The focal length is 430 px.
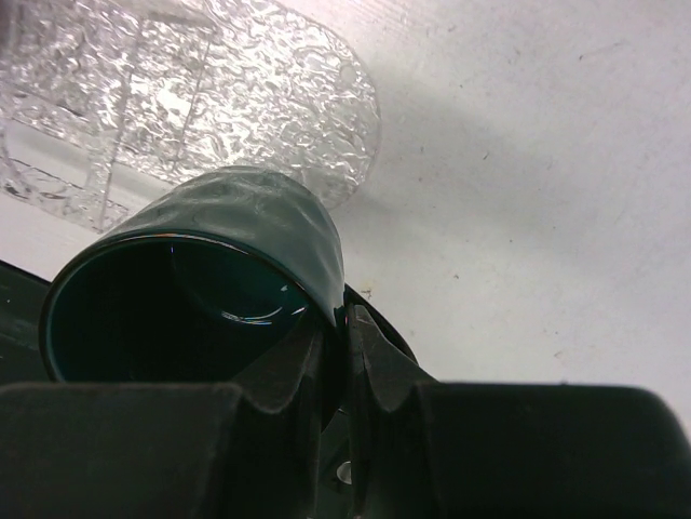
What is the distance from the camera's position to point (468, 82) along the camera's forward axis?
23.1 centimetres

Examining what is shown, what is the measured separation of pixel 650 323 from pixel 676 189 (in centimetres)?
9.7

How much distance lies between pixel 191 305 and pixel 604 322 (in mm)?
272

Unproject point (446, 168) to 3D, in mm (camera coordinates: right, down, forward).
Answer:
(61, -53, 252)

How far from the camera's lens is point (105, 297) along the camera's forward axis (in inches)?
5.66

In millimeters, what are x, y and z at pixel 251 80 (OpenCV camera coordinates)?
(-51, -99, 235)

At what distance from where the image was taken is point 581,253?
0.272 metres

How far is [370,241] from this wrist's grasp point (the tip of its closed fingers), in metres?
0.132

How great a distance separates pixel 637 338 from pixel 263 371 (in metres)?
0.314

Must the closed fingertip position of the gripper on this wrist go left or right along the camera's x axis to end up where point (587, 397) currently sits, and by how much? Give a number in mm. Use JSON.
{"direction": "right", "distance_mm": 22}

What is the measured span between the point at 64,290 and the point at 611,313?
0.317 metres

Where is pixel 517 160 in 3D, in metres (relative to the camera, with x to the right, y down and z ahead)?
(0.102, -0.057, 0.248)

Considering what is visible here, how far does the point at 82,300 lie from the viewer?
0.130 meters

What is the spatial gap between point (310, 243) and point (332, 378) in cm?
4.2

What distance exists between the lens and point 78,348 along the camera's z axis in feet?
0.433

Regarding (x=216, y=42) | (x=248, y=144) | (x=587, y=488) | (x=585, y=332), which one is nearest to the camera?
(x=587, y=488)

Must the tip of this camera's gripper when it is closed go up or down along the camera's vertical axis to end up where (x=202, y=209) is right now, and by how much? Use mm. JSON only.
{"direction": "up", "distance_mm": 32}

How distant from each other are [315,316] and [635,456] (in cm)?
9.5

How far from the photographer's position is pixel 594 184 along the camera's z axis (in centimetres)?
25.2

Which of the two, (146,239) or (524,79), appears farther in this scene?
(524,79)

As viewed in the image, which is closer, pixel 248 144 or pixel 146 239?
pixel 146 239

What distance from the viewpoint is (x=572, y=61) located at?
0.223 m

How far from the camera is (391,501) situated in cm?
5.2

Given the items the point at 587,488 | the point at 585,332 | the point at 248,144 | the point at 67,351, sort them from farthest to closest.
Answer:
the point at 585,332 → the point at 248,144 → the point at 67,351 → the point at 587,488

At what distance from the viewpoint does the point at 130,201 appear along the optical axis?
27.3 cm

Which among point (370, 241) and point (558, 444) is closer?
point (558, 444)

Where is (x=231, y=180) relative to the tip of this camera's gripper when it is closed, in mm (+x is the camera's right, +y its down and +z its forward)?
(-37, -46, 2)
